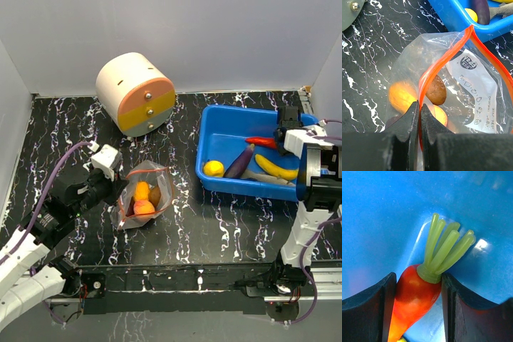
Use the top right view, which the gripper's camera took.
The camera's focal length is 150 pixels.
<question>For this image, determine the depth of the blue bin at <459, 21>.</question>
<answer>about 0.341 metres</answer>
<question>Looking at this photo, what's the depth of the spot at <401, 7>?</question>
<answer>about 0.457 metres</answer>
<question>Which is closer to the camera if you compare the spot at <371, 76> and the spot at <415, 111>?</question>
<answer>the spot at <415, 111></answer>
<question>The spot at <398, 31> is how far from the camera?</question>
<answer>about 0.427 metres</answer>
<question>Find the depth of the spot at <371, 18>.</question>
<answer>about 0.431 metres</answer>
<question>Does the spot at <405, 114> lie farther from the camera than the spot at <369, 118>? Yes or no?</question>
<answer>no</answer>
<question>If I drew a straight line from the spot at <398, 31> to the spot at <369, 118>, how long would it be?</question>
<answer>about 0.246 metres</answer>
